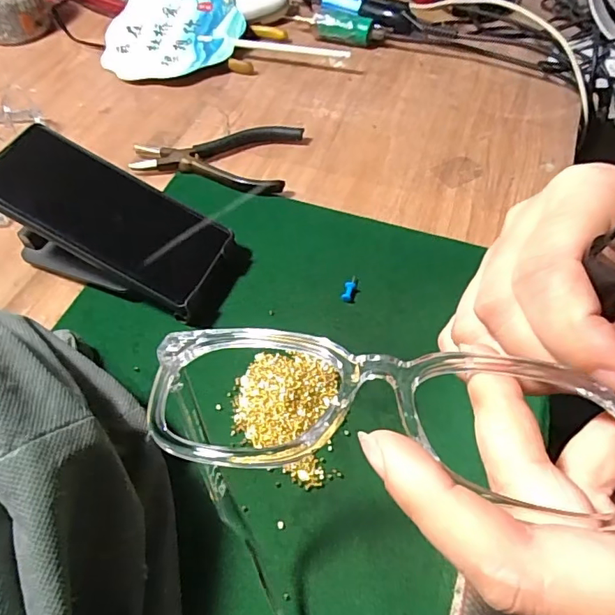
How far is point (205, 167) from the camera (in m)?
0.43
